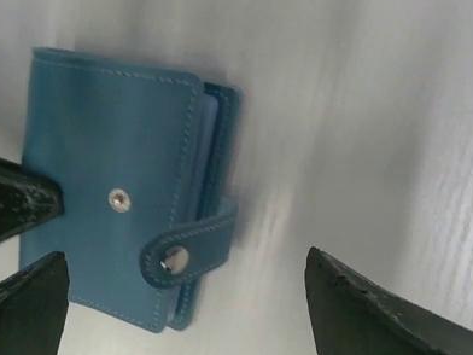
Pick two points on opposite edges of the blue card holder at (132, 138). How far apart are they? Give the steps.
Actual size ~ 10.3 cm
Edges: (117, 317), (141, 65)
Size in the image = sqrt((141 - 117)**2 + (317 - 65)**2) = 253 px
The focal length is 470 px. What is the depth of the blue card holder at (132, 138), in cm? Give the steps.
Distance from the camera = focal length * actual size / size in the image = 470 * 10.3 / 253 = 19.1 cm
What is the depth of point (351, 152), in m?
0.165
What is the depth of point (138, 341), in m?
0.215
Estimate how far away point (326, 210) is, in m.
0.172
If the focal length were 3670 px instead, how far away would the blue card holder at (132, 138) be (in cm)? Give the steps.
Distance from the camera = focal length * actual size / size in the image = 3670 * 10.3 / 253 = 149.4 cm
